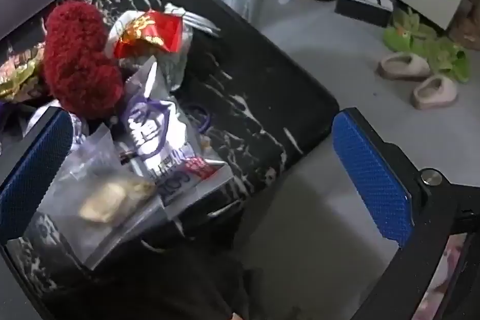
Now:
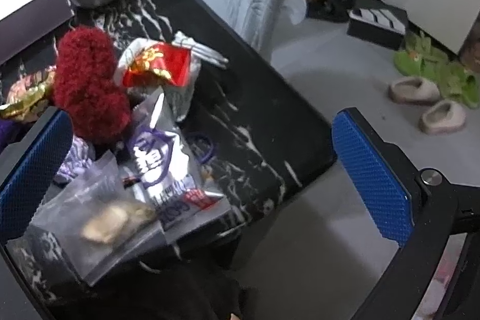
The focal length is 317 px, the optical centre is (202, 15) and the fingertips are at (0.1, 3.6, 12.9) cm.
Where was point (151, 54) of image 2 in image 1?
[142, 22]
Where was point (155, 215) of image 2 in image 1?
[154, 189]
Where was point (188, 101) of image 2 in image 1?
[182, 70]
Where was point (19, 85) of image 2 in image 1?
[8, 65]
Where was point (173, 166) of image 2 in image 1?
[170, 135]
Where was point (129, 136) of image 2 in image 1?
[123, 109]
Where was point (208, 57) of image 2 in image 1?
[200, 25]
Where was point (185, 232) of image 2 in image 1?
[186, 205]
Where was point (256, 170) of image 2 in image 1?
[255, 138]
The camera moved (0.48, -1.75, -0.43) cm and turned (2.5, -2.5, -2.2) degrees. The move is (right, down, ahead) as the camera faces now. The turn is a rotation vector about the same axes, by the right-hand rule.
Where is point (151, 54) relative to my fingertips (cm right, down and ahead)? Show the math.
Same point in image 1: (142, 22)
Lens distortion: small
With the camera's turn undone = (142, 22) rotated by (-2.5, 2.5, 2.2) degrees = (156, 34)
Shift in y = 34 - 54 = -20 px
Pixels from centre = 34 - 15 = 19 px
Depth = (focal length * move down - pixels from centre * move ahead) / shift = (317 * (-1.75) - 19 * (-0.43)) / (-20) = (-554.75 - (-8.17)) / (-20) = -546.58 / (-20) = 27.3 cm
Right of the camera = (x - centre x) * depth / focal length = (151 - 202) * 27.3 / 317 = -4.4 cm
Down from the camera = (y - centre y) * depth / focal length = (54 - 15) * 27.3 / 317 = 3.4 cm
From the fingertips = (right, down, depth) - fingertips = (-4.4, 3.4, 27.3) - (0.1, 3.6, 12.9) = (-4.5, -0.2, 14.4) cm
Between the fingers? no
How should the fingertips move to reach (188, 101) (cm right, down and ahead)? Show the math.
Same point in image 1: (182, 70)
Lens distortion: too large to triangulate
Depth by eye ≈ 28.9 cm
Right of the camera ≈ -1.3 cm
Down from the camera ≈ 8.0 cm
From the fingertips = (right, down, depth) - fingertips = (-1.3, 8.0, 28.9) - (0.1, 3.6, 12.9) = (-1.4, 4.4, 16.0) cm
Between the fingers? no
